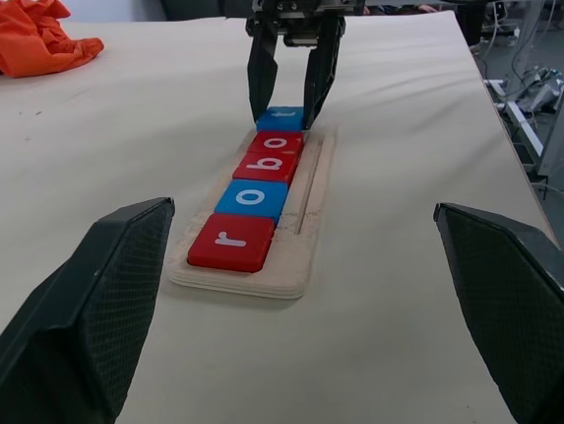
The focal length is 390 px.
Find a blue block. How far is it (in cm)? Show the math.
Pixel: (245, 197)
Edge pixels: (224, 193), (284, 203)
Span in pixels = √((284 - 224)² + (203 - 193)²) = 61 px
Actual span ≈ 2.9 cm
Depth = focal length · actual span / span in pixels = 390 · 2.9 / 61 = 18.5 cm
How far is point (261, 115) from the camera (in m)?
0.258
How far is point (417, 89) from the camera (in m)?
0.327
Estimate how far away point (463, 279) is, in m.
0.088
